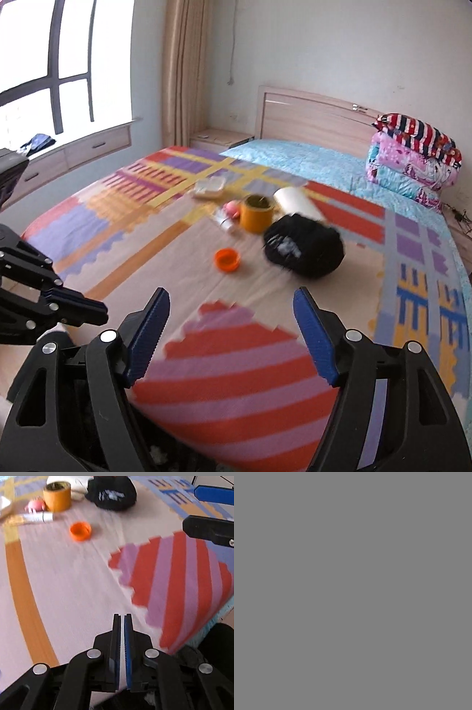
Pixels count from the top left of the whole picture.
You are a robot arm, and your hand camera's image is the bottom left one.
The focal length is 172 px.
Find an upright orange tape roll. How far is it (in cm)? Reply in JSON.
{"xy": [57, 497], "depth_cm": 23.8}
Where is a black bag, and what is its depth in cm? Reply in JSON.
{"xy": [111, 493], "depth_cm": 24.0}
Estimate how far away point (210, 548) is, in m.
0.271
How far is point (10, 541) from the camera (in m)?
0.211
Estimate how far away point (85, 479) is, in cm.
28.8
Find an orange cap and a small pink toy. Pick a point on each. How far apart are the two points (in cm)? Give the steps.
Orange cap: at (81, 531), depth ≈ 23.4 cm
Small pink toy: at (36, 505), depth ≈ 23.9 cm
Offset across the image ≈ 9.7 cm
Depth offset = 23.9 − 23.4 = 0.5 cm
Total distance = √(offset across the image² + depth offset²) = √(9.7² + 0.5²) = 9.7 cm
